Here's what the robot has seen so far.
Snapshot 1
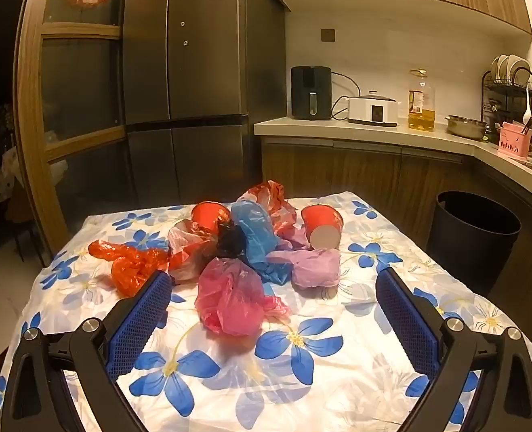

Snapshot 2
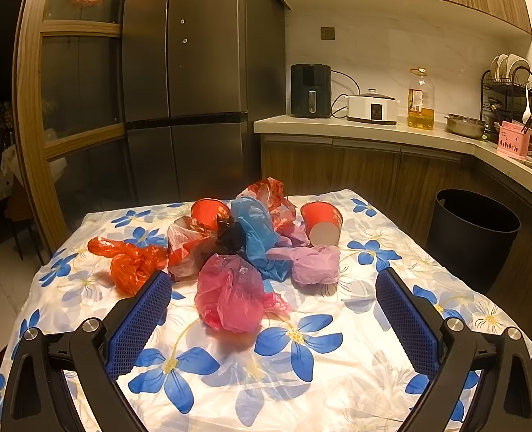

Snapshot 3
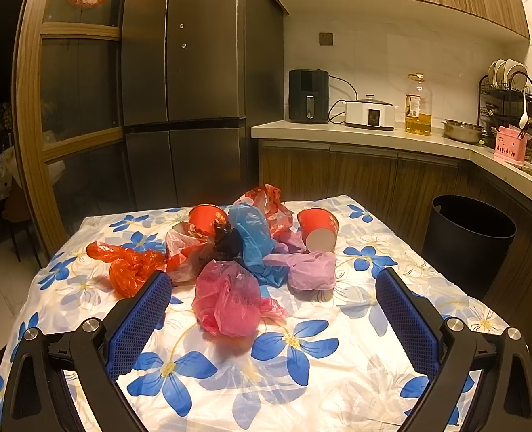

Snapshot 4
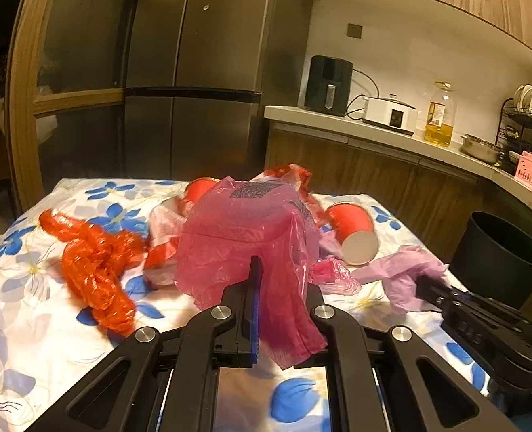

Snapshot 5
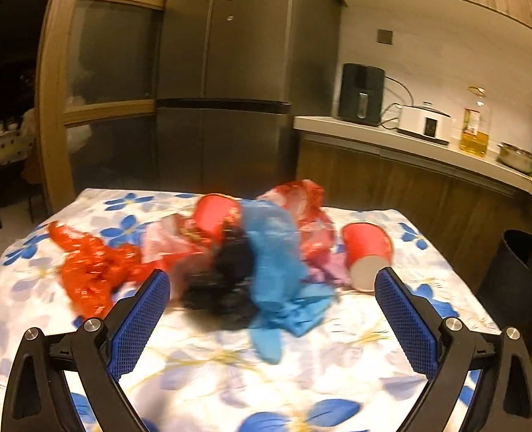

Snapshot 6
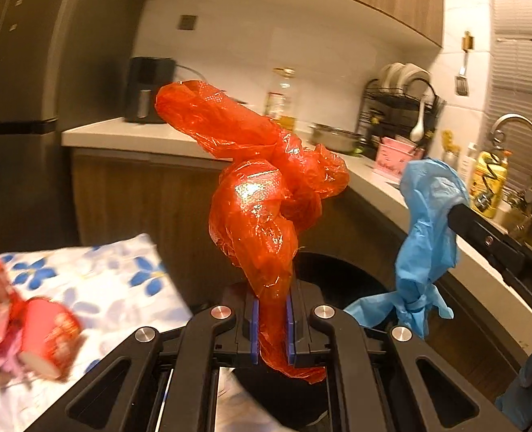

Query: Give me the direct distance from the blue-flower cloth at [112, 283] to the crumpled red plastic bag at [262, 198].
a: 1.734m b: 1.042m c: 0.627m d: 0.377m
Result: d
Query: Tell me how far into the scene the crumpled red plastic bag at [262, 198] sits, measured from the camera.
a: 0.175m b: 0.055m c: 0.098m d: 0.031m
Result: c
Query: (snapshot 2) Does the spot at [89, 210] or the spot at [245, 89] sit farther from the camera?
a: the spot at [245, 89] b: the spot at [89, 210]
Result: b
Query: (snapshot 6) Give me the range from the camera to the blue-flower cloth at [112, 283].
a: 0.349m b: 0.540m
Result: a
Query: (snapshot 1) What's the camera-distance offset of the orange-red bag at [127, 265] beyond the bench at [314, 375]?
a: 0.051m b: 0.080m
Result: b
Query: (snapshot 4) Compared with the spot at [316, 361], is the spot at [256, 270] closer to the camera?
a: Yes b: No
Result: b
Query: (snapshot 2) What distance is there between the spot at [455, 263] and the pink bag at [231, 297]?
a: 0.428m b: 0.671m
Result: a
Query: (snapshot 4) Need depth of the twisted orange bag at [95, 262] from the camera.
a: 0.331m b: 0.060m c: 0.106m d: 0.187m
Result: d
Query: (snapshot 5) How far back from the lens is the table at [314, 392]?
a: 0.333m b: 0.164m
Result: b
